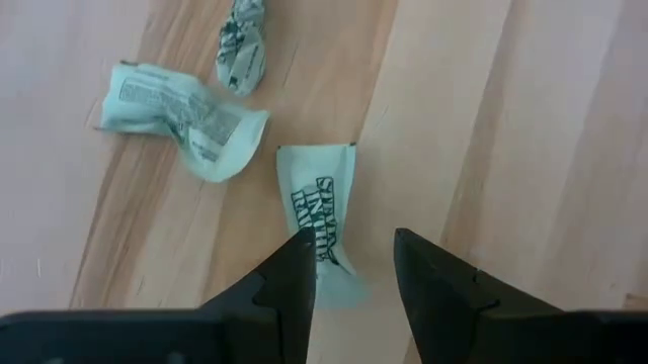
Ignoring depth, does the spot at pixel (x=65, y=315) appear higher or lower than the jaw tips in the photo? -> The spot at pixel (x=65, y=315) is lower in the photo.
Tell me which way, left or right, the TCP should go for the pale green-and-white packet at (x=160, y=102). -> Confirmed: left.
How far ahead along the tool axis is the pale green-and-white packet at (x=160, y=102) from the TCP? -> Roughly 0.020m ahead of the tips.
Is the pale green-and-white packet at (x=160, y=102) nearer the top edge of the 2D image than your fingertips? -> Yes.
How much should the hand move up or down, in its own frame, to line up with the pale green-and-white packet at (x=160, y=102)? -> A correction of 0.043m up.
